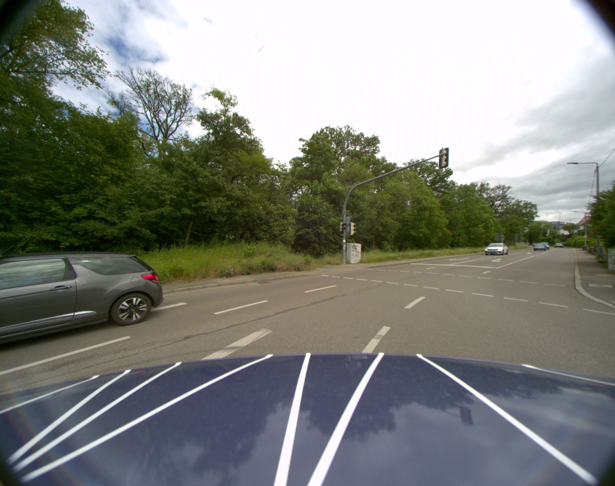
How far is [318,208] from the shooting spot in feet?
63.6

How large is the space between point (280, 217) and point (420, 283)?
9774mm

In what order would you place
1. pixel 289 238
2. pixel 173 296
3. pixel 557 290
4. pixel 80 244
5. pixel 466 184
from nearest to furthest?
pixel 173 296 → pixel 557 290 → pixel 80 244 → pixel 289 238 → pixel 466 184

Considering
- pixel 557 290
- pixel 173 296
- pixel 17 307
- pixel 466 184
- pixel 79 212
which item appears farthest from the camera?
pixel 466 184

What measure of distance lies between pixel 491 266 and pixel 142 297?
19406 mm

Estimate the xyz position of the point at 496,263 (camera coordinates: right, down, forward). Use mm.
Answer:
(15229, 1441, 17523)

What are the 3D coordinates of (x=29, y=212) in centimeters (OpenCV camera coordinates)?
(-1144, -133, 883)

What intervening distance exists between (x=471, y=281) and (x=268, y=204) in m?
12.4

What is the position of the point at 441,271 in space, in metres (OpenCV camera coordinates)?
(7.74, 1.53, 12.59)

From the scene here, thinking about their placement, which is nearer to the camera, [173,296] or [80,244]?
[173,296]

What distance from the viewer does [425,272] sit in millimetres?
12268

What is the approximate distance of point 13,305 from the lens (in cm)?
316

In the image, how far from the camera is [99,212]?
959 centimetres

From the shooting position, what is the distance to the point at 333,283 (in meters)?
9.29

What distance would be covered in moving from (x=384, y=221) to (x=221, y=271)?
20.2m

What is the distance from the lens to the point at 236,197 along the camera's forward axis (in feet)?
38.8

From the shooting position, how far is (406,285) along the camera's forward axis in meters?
8.67

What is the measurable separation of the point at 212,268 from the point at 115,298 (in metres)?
5.34

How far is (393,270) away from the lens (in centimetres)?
1361

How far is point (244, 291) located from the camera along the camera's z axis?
26.3ft

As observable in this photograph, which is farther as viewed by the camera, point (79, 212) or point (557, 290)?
point (79, 212)

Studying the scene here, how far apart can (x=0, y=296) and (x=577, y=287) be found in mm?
15691

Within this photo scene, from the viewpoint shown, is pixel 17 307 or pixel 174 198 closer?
pixel 17 307
